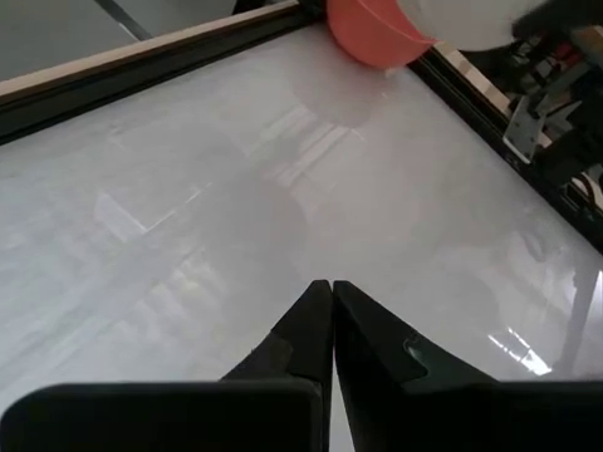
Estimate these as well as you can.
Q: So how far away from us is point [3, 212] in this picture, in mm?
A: 224 mm.
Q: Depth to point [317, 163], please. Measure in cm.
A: 38.4 cm.
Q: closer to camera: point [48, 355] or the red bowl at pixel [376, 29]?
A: Point [48, 355].
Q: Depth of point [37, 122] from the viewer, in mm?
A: 257 mm.
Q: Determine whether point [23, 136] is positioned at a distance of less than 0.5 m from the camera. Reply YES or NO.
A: YES.
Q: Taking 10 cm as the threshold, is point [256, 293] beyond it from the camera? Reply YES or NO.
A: YES.
